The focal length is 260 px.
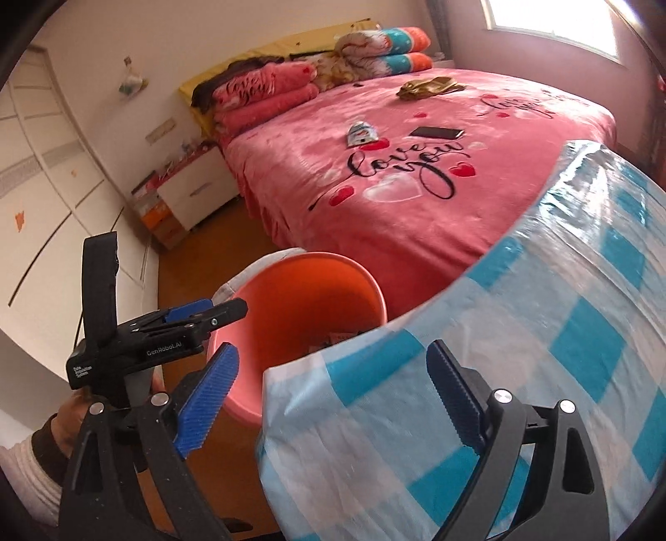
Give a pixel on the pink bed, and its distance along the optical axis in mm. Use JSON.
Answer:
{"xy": [375, 217], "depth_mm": 373}

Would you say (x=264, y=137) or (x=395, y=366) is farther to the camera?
(x=264, y=137)

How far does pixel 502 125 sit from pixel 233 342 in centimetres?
78.6

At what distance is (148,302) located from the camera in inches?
47.62

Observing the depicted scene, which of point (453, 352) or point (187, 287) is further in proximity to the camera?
point (187, 287)

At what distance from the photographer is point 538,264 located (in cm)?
14.2

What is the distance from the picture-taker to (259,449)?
0.126 meters

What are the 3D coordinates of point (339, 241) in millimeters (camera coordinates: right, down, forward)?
(6, -58, 434)

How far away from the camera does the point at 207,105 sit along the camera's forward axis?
46.85 inches

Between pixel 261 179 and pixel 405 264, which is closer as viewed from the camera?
pixel 405 264

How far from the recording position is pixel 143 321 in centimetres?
19.5

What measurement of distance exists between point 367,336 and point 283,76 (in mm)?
1608

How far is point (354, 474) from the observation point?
0.105 meters

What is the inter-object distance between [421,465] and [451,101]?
40.13 inches

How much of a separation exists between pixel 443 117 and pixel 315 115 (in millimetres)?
664

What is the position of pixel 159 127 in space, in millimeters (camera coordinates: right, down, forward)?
(-1339, -1130, 1362)

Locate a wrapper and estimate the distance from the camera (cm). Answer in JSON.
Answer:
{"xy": [361, 134], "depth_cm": 63.9}

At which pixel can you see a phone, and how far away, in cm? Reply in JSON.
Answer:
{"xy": [437, 132], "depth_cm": 55.7}

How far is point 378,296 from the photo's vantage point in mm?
264

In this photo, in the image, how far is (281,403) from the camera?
0.147 metres
